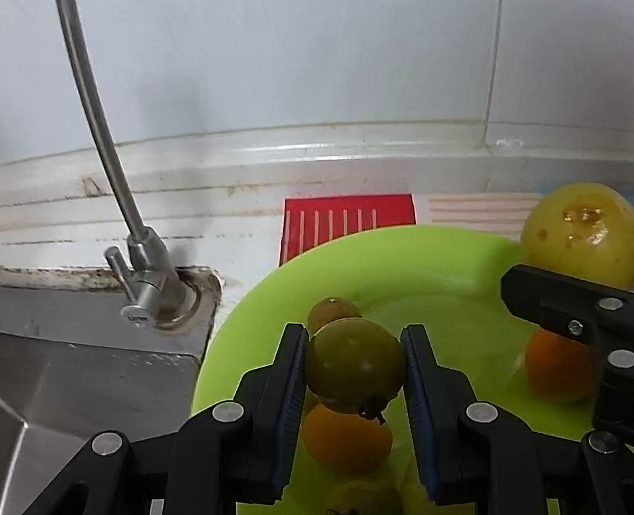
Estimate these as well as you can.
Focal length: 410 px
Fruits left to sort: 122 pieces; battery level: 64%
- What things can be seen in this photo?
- There are black gripper fingers, several round fruits, a green plate, a metal faucet, a sink, a red striped item and a tiled wall.
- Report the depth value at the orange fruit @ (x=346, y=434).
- 5.7 inches
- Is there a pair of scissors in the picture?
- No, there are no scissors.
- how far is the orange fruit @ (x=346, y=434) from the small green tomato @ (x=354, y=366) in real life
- 2.3 inches
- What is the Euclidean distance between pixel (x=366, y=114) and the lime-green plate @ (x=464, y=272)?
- 4.9 inches
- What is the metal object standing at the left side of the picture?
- It is a metal faucet with a small lever.
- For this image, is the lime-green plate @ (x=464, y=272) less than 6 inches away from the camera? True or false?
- false
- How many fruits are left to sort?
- There are 122 pieces left to sort.
